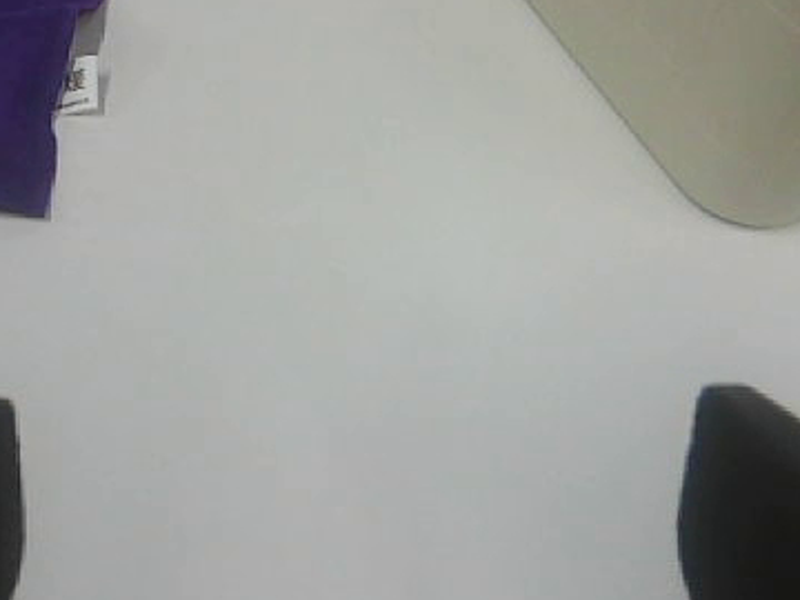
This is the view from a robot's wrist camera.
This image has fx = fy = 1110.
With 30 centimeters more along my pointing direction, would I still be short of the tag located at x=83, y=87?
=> Yes.
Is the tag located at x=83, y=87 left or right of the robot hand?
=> Left, that's it.
